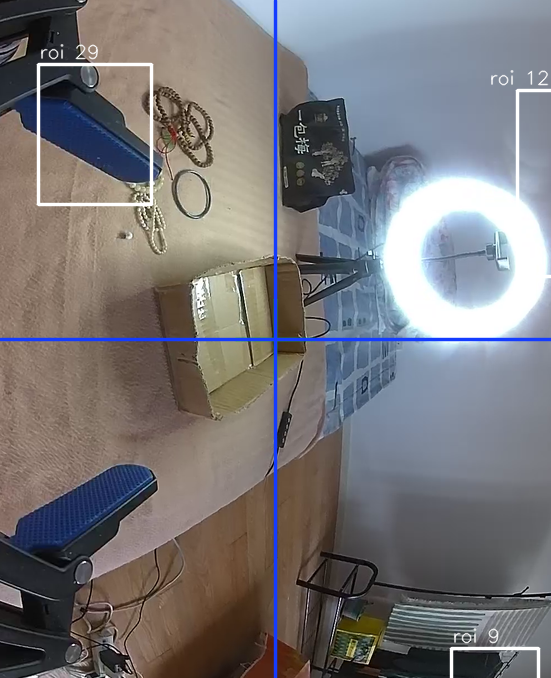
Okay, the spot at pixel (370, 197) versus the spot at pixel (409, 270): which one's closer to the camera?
the spot at pixel (409, 270)

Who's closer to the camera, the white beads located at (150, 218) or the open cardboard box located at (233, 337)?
the white beads

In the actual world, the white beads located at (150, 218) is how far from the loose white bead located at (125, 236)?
44 millimeters

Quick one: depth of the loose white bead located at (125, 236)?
332 millimeters

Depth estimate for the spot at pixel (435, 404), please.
1672 millimeters

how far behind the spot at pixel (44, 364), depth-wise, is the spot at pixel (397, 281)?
271 millimeters

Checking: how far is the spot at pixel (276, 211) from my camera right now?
618 millimeters

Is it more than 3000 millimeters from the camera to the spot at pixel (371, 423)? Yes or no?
no

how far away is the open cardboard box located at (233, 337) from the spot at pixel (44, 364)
285 millimeters

